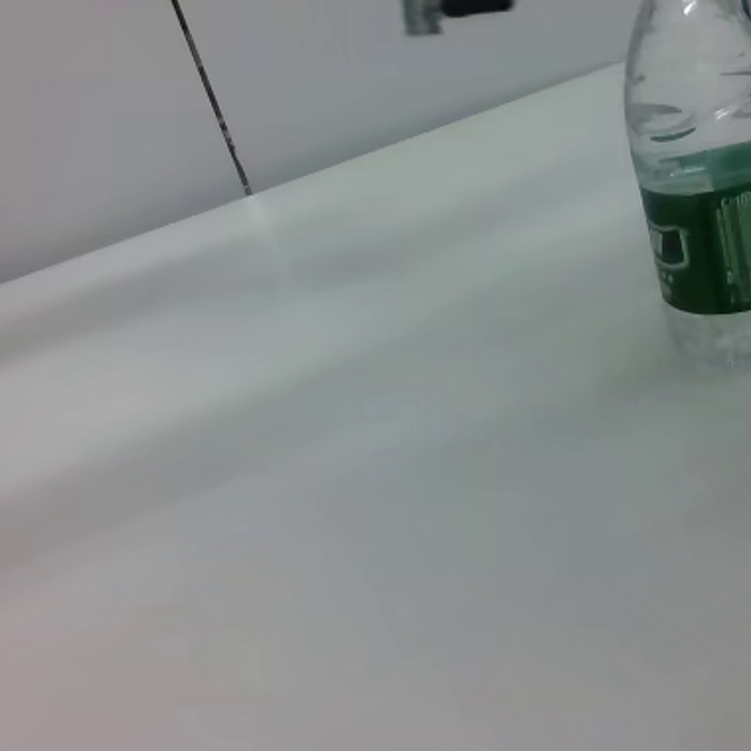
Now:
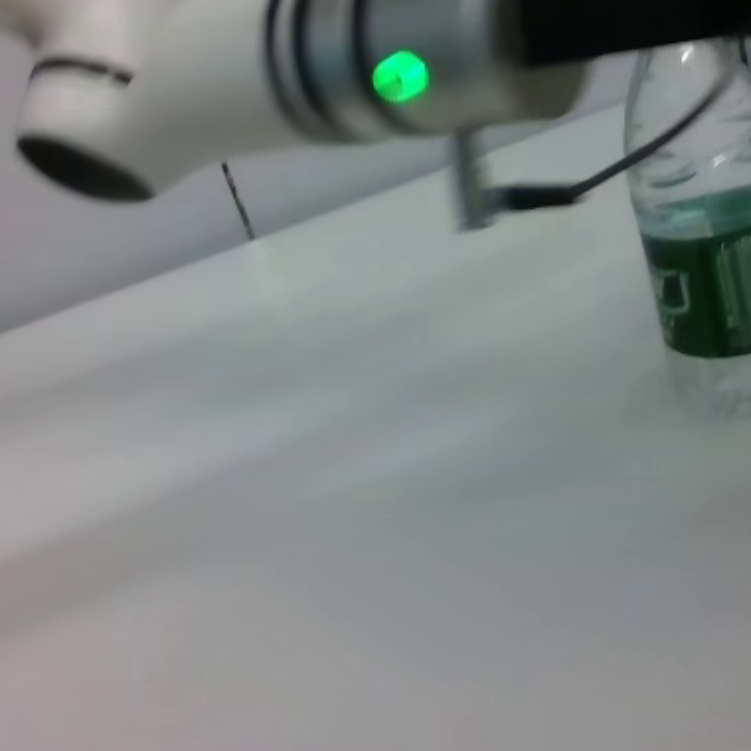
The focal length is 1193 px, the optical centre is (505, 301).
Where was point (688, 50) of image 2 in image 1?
[691, 2]
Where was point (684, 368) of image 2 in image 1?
[682, 324]
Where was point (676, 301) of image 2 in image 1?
[675, 257]
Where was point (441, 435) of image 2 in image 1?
[438, 390]
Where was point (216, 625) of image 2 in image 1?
[211, 574]
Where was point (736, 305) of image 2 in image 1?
[735, 261]
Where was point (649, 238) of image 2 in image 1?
[649, 193]
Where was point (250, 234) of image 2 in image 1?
[247, 191]
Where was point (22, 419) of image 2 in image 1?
[18, 370]
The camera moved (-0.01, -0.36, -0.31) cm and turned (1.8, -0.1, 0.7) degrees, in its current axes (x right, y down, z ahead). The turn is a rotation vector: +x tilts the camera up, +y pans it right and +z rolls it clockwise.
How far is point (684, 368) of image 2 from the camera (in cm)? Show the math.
Match in image 1: (682, 324)
Lens distortion: small
Corrected for the turn = (682, 324) rotated by (-1.8, 0.1, -0.7) degrees = (685, 359)
Shift in y = 359 - 368 = -9 px, too small to triangulate
Depth ≈ 50.2 cm
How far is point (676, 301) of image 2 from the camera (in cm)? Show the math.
Match in image 1: (675, 257)
Lens distortion: small
Corrected for the turn = (675, 257) rotated by (-1.8, 0.1, -0.7) degrees = (677, 292)
Shift in y = 292 - 301 = -9 px, too small to triangulate
Depth ≈ 48.2 cm
